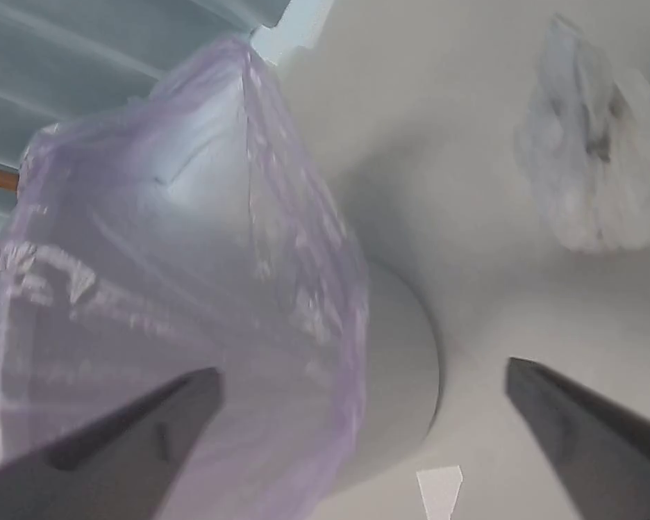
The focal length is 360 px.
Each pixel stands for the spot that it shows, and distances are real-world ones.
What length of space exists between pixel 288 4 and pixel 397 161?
404mm

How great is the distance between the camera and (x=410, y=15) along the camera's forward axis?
1.060 feet

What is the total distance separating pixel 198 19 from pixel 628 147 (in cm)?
69.3

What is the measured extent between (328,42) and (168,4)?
327 millimetres

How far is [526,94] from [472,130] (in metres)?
0.050

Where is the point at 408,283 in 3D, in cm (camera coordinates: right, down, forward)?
(6.7, 2.0, 28.7)

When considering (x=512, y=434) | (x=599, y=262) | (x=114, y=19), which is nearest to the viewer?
(x=599, y=262)

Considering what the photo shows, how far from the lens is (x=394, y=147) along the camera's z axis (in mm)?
318

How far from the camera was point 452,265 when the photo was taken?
25.6 centimetres

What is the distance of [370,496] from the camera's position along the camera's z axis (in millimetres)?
284

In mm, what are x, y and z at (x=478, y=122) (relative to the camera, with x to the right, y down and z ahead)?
(119, -105, 249)

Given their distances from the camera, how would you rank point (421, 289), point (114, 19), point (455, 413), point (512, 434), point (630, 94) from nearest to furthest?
point (630, 94)
point (512, 434)
point (455, 413)
point (421, 289)
point (114, 19)

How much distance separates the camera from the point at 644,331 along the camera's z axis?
14.8 centimetres

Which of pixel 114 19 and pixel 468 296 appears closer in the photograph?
pixel 468 296

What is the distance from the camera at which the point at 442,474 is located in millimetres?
237

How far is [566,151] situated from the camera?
13.6 cm

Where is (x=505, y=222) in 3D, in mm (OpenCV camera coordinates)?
(122, -23, 225)

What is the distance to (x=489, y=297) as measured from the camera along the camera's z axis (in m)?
0.229

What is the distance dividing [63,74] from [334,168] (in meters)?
0.609

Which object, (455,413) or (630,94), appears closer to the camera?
(630,94)

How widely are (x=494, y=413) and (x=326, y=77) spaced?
42.2 cm

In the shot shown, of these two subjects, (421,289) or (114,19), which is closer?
(421,289)

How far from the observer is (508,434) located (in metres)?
0.204
